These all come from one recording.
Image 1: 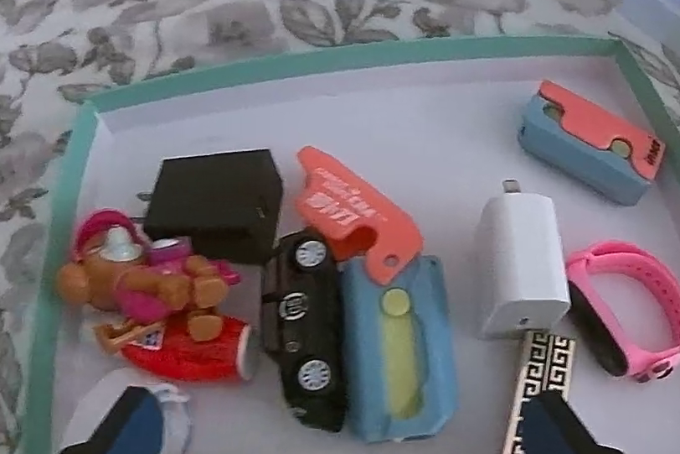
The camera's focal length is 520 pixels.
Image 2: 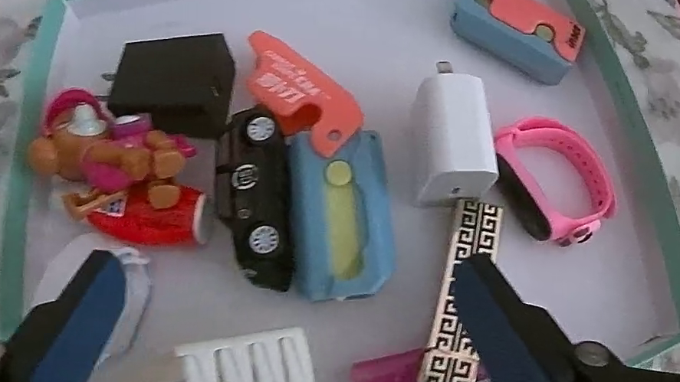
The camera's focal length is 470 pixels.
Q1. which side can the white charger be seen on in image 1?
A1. right

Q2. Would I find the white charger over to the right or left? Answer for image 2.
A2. right

